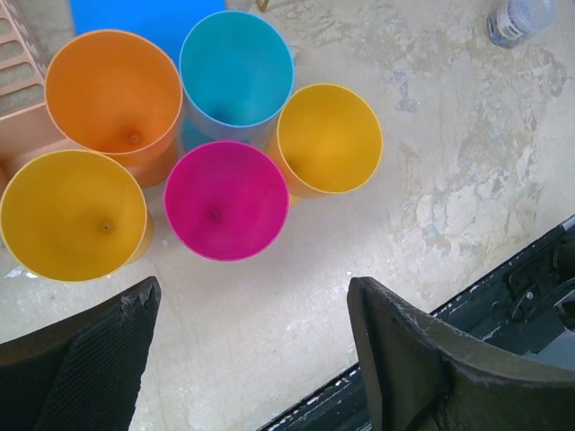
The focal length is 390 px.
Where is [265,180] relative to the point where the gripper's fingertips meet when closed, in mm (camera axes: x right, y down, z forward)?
(-7, -52, 145)

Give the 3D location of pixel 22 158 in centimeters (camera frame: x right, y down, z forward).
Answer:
(-25.7, -5.5, 36.7)

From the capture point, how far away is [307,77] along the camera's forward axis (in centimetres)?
46.4

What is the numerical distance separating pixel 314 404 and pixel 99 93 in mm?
376

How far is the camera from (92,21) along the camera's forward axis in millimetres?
394

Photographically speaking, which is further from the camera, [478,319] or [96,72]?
[478,319]

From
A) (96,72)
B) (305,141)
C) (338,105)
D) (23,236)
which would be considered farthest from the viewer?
(305,141)

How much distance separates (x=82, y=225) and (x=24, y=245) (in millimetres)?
73

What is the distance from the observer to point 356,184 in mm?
291

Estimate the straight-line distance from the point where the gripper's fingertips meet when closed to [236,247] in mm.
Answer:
146

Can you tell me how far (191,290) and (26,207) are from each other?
7.90 inches

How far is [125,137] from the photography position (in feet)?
1.14

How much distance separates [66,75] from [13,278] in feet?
0.74

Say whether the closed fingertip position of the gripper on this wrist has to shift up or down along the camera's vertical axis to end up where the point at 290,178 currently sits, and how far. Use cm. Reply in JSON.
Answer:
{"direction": "up", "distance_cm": 5.3}

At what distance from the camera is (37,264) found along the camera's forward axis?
0.756 feet

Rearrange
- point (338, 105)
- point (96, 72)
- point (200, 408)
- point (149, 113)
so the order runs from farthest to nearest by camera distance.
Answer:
point (200, 408)
point (149, 113)
point (338, 105)
point (96, 72)

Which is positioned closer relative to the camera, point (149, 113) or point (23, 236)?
point (23, 236)

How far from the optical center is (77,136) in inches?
9.99

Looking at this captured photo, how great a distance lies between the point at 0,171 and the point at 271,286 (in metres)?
0.29

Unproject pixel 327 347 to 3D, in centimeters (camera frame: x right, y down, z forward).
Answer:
(4.6, 15.2, 44.3)

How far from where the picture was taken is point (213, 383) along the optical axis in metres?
0.41

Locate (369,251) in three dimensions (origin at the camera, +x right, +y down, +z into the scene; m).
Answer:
(0.099, 0.044, 0.467)

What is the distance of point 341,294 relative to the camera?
17.83 inches

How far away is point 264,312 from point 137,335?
311 millimetres

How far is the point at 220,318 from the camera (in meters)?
0.41

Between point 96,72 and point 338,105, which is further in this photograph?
point 338,105

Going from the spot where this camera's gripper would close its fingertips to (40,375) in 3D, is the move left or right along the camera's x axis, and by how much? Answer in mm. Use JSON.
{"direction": "left", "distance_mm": 39}
